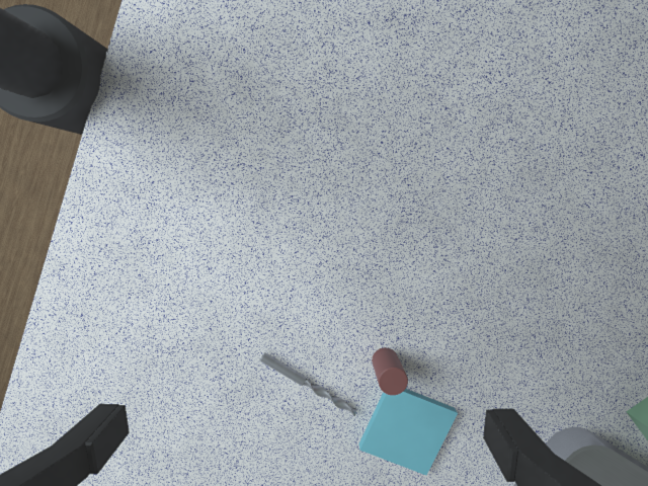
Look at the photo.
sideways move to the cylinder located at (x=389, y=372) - Right 5.6 centimeters
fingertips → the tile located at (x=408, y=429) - 27.7 centimeters
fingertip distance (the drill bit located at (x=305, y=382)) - 23.9 centimeters
